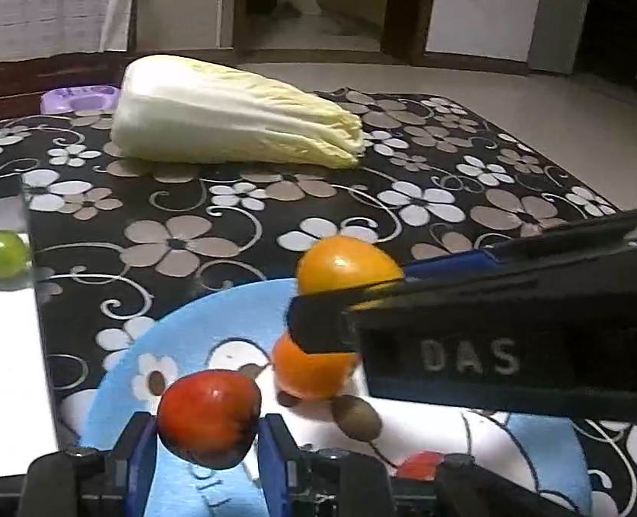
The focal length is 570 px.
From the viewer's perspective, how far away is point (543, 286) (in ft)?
0.277

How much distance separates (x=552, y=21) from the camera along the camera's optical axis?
308.4 cm

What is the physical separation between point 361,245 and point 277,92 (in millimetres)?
293

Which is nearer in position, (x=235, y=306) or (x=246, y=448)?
(x=246, y=448)

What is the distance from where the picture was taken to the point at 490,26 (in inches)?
112.72

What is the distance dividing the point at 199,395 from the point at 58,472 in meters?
0.061

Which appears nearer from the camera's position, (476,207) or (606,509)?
(606,509)

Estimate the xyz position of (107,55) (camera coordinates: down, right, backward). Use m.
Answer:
(-0.662, -0.648, -1.648)

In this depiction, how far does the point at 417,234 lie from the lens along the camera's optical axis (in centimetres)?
42.4

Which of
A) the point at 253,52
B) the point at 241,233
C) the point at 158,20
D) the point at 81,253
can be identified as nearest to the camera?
the point at 81,253

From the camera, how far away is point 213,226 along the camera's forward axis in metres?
0.385

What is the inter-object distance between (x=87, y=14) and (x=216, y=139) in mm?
1425

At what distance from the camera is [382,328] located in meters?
0.111

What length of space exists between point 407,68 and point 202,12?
3.629ft

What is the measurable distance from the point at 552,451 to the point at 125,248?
274mm

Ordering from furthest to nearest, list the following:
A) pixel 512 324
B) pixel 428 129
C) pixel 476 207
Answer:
pixel 428 129, pixel 476 207, pixel 512 324

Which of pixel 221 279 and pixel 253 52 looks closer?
pixel 221 279

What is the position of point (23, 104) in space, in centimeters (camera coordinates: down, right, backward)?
(-51.1, -91.6, -159.1)

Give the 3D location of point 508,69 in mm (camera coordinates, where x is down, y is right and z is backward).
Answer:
(-1104, 1149, -3098)

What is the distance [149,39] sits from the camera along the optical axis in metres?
2.058

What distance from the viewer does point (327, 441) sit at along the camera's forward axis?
0.244m

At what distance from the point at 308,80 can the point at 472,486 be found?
7.761ft

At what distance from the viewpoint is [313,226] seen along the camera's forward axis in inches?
16.01
